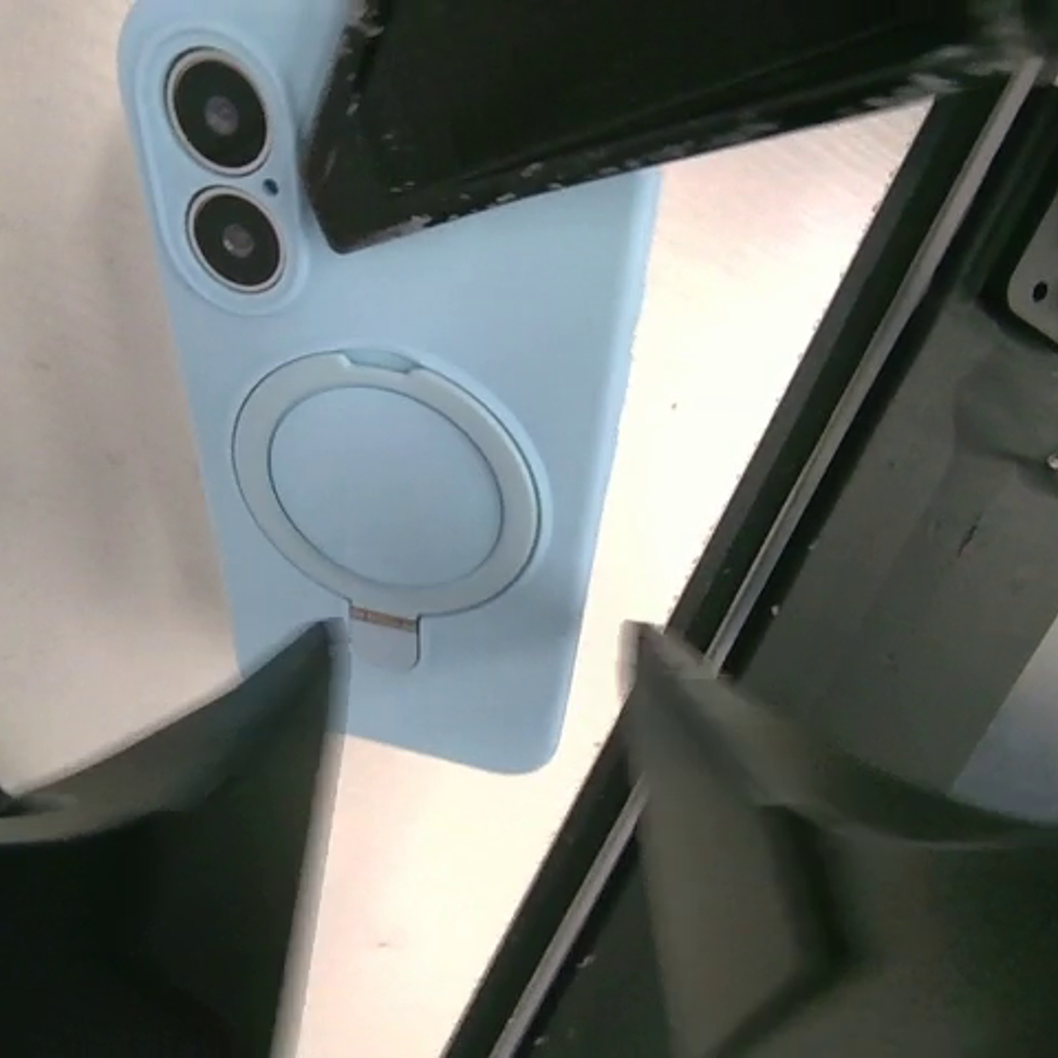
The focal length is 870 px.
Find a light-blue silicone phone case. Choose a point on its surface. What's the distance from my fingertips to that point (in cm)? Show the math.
Where the fingertips would meet: pixel (483, 642), depth ~ 14.9 cm
Light-blue silicone phone case: pixel (406, 406), depth ~ 13.7 cm
Ahead = object depth - fingertip depth = 13.7 - 14.9 = -1.2 cm
Right of the fingertips ~ -1.2 cm
Down from the fingertips ~ -3.9 cm
Distance = sqrt(ahead**2 + right**2 + down**2) = sqrt((-1.2)**2 + (-1.2)**2 + (-3.9)**2) = 4.3 cm
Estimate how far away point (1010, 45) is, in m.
0.076
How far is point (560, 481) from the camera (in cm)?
13.9
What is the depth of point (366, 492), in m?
0.149
